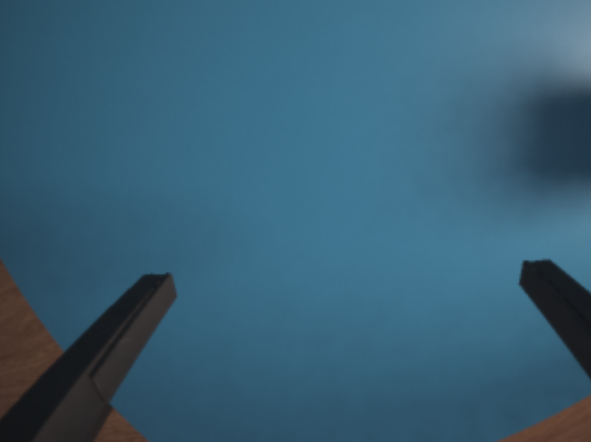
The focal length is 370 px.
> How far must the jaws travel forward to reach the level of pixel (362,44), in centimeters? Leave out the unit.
5.3
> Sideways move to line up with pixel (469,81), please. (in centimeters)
right: 4.4
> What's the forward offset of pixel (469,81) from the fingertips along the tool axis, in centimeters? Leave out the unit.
5.3
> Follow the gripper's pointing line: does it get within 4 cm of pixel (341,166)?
yep
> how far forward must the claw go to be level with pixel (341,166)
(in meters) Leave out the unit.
0.053
